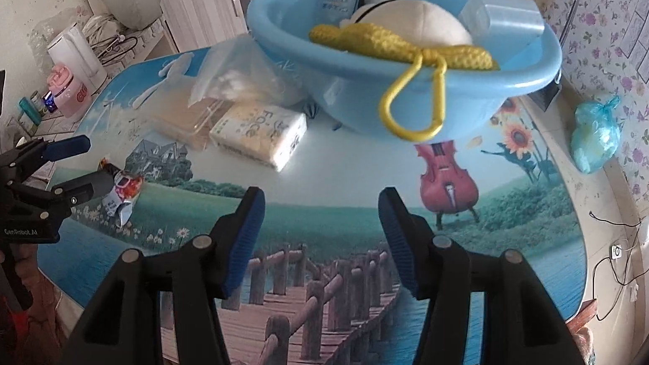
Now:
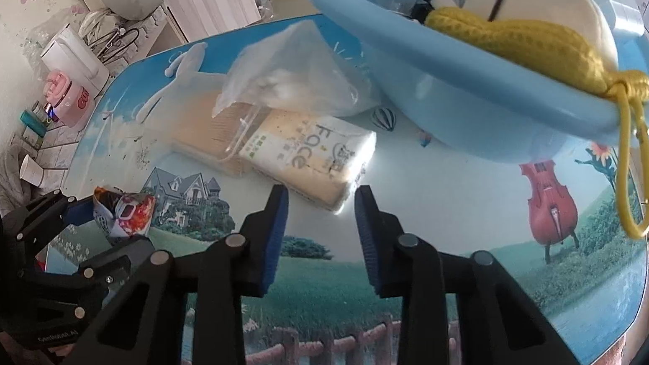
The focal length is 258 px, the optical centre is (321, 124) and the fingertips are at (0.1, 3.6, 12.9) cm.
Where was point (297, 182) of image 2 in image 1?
[248, 145]
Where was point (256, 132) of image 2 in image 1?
[222, 118]
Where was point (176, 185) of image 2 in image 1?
[156, 150]
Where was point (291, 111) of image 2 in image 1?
[246, 102]
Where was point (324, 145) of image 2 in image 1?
[268, 122]
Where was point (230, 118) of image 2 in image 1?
[200, 105]
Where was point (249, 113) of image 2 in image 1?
[214, 104]
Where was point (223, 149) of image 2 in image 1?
[193, 126]
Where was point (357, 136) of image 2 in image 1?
[291, 116]
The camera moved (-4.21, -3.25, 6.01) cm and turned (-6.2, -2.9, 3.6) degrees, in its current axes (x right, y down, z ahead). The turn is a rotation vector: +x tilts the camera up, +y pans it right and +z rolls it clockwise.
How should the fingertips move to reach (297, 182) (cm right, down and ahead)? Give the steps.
Same point in image 1: (248, 145)
Lens distortion: small
With the camera's turn undone = (248, 145) rotated by (6.2, 2.9, -3.6) degrees = (263, 121)
Shift in y = 121 - 182 = -61 px
Pixels from centre = 121 - 124 = -3 px
Depth = (focal length * move down - pixels from centre * move ahead) / shift = (258 * (-3.25) - (-3) * 6.01) / (-61) = (-838.5 - (-18.03)) / (-61) = -820.47 / (-61) = 13.5 cm
Right of the camera = (x - centre x) * depth / focal length = (297 - 321) * 13.5 / 258 = -1.3 cm
Down from the camera = (y - centre y) * depth / focal length = (182 - 124) * 13.5 / 258 = 3.0 cm
From the fingertips = (right, down, depth) - fingertips = (-1.3, 3.0, 13.5) - (0.1, 3.6, 12.9) = (-1.4, -0.6, 0.6) cm
Between the fingers? maybe
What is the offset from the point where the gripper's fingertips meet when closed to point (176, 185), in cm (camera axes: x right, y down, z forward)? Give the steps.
Same point in image 1: (156, 150)
Lens distortion: large, but it mostly cancels out here
With the camera's turn undone = (156, 150) rotated by (6.2, 2.9, -3.6) degrees = (176, 131)
Shift in y = 131 - 185 = -54 px
Pixels from centre = 131 - 124 = 7 px
Depth = (focal length * move down - pixels from centre * move ahead) / shift = (258 * (-3.25) - 7 * 6.01) / (-54) = (-838.5 - 42.07) / (-54) = -880.57 / (-54) = 16.3 cm
Right of the camera: about -10.6 cm
Down from the camera: about 4.4 cm
From the fingertips = (right, down, depth) - fingertips = (-10.6, 4.4, 16.3) - (0.1, 3.6, 12.9) = (-10.7, 0.8, 3.4) cm
Between the fingers? no
